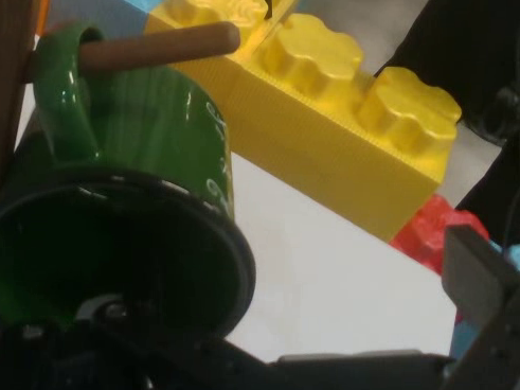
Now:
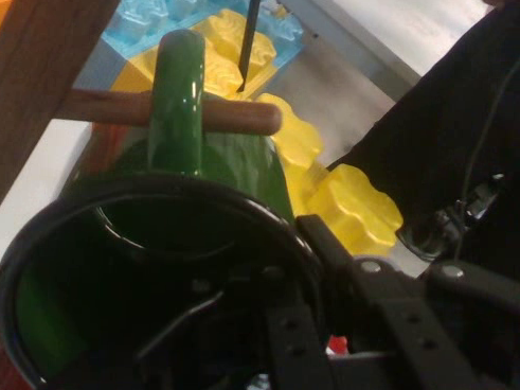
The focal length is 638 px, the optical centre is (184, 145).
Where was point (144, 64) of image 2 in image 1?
[166, 13]
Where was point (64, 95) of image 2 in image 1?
[23, 59]
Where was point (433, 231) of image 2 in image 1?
[506, 115]
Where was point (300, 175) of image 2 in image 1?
[347, 87]
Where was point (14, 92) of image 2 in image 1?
out of view
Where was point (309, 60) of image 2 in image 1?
out of view
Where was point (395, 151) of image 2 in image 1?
[440, 40]
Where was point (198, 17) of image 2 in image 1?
out of view
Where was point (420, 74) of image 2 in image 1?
out of view
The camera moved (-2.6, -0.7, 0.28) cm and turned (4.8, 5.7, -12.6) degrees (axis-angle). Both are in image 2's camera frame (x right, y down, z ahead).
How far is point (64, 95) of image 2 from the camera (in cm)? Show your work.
Same point in image 1: (23, 59)
Lens distortion: small
With the camera's turn undone = (23, 59) rotated by (-4.8, -5.7, 12.6) degrees = (-26, 70)
Disparity in x = -26 - 64 = -90 px
Pixels from centre = -26 - 184 = -210 px
Depth = (focal length * move right - pixels from centre * move ahead) / disparity = (638 * (-2.6) - (-210) * 0.28) / (-90) = (-1658.8 - (-58.8)) / (-90) = -1600 / (-90) = 17.8 cm
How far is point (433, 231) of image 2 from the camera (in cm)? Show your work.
Same point in image 1: (506, 115)
Lens distortion: small
With the camera's turn undone = (506, 115) rotated by (-4.8, -5.7, 12.6) degrees = (425, 230)
Disparity in x = 425 - 433 = -8 px, too small to triangulate
Depth: about 180.4 cm
